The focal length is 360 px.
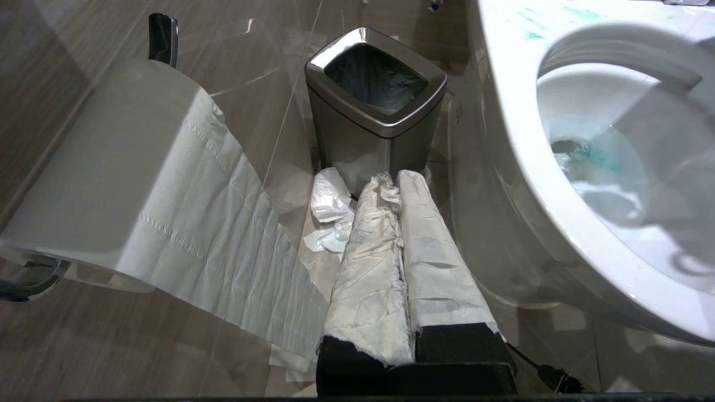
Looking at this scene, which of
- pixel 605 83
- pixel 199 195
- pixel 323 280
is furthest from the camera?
pixel 323 280

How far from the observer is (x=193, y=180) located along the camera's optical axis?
0.188 meters

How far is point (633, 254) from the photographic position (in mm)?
342

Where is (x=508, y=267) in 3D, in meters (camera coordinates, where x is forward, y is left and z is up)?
(0.681, -0.279, -0.118)

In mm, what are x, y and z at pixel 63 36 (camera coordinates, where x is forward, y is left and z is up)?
(205, 167, 95)

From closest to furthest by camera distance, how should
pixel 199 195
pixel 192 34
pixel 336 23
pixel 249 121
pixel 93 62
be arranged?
pixel 199 195
pixel 93 62
pixel 192 34
pixel 249 121
pixel 336 23

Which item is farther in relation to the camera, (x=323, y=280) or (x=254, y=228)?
(x=323, y=280)

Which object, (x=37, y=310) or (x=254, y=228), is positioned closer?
(x=37, y=310)

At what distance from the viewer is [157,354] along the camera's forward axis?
324 mm

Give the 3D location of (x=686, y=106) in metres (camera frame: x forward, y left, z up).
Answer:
(0.519, -0.470, 0.139)

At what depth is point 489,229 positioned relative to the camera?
2.260 ft

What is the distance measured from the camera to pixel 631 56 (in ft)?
1.743

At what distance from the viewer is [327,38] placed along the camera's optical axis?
0.856 metres

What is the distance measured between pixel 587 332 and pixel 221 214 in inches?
29.82

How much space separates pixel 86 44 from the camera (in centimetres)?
22.1

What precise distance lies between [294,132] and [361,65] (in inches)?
7.28

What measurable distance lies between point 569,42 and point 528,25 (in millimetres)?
65

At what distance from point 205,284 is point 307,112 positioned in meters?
0.594

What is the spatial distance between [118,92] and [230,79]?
0.262 metres

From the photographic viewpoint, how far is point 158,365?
328 mm

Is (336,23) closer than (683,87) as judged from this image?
No

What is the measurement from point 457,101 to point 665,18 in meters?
0.437

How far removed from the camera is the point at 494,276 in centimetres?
72.7
